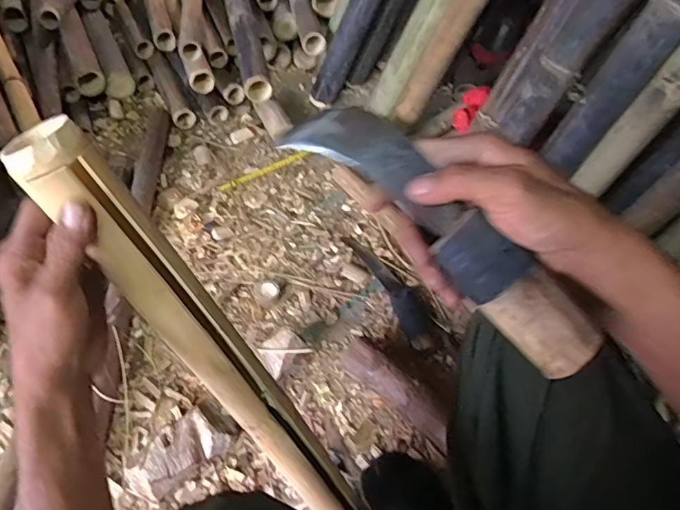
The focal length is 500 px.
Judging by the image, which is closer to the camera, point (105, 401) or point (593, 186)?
point (105, 401)

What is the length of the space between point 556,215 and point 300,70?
46.53 inches

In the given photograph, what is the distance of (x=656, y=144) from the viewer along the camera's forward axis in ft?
2.86

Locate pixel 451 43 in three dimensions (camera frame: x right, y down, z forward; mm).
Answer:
(221, -425, 1024)

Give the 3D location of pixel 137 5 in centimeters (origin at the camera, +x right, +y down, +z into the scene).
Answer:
(-59.0, -72.5, 141.7)

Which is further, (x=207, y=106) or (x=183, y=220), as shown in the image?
(x=207, y=106)

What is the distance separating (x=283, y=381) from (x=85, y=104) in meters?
0.93

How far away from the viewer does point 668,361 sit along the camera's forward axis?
1.180 ft

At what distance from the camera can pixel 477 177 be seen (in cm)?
31.3

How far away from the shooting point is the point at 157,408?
2.685 feet

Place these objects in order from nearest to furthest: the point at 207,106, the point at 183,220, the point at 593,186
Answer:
1. the point at 593,186
2. the point at 183,220
3. the point at 207,106

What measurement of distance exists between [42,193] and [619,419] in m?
0.48

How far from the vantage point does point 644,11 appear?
2.461 feet

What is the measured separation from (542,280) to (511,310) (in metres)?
0.03

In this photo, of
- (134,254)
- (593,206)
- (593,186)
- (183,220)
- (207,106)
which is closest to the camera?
(593,206)

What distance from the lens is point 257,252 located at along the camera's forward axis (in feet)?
3.31

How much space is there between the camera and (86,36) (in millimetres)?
1322

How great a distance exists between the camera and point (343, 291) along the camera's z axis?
95.9 cm

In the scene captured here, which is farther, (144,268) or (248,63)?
(248,63)

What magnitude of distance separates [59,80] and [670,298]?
132.6 centimetres

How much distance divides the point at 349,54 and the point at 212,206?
18.99 inches

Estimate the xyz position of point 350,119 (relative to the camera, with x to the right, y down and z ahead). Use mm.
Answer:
(7, -93, 346)

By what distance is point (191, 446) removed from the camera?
742 mm
